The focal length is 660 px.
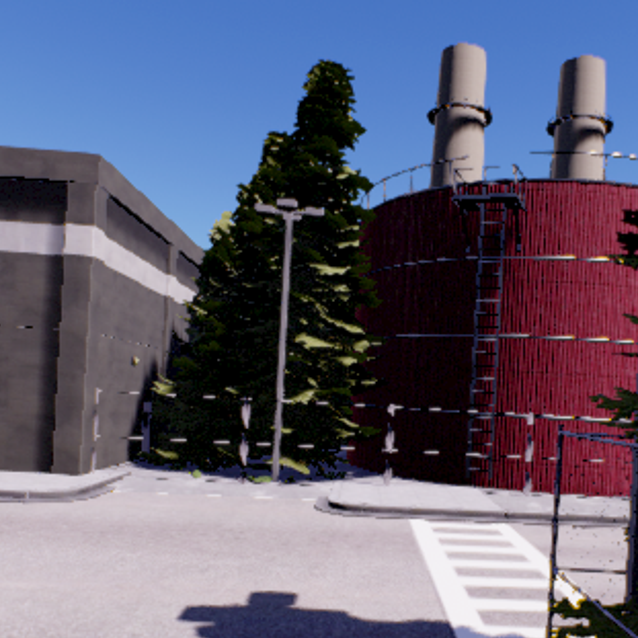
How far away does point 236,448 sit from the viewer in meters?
25.8

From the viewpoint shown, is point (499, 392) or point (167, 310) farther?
point (167, 310)

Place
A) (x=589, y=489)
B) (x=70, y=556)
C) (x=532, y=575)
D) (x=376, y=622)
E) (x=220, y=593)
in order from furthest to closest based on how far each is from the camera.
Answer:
(x=589, y=489) > (x=70, y=556) > (x=532, y=575) > (x=220, y=593) > (x=376, y=622)

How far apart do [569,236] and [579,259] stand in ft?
3.17

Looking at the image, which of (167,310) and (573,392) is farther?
(167,310)

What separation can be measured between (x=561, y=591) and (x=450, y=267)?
1711 cm

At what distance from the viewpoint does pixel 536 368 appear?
2462 centimetres

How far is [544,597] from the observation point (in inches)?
432

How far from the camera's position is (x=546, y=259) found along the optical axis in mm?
25059

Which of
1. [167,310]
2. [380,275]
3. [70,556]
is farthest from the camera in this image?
[167,310]

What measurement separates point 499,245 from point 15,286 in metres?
17.5

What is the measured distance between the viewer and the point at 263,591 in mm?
11176

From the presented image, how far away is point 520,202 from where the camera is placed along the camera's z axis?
2449 centimetres

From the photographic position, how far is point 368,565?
42.9ft

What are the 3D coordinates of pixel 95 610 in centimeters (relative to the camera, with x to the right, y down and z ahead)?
(-335, 450, 1015)

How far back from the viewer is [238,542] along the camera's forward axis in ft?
48.8

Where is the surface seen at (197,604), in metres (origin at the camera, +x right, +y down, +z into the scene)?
(-1.89, 4.63, 10.48)

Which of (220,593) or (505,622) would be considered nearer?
(505,622)

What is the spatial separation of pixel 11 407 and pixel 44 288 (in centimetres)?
421

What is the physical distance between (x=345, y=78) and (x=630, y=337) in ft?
51.8

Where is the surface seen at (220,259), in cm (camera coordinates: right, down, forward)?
(-386, -231, 2888)

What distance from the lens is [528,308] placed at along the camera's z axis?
2500 centimetres

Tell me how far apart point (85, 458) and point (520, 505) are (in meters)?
15.0
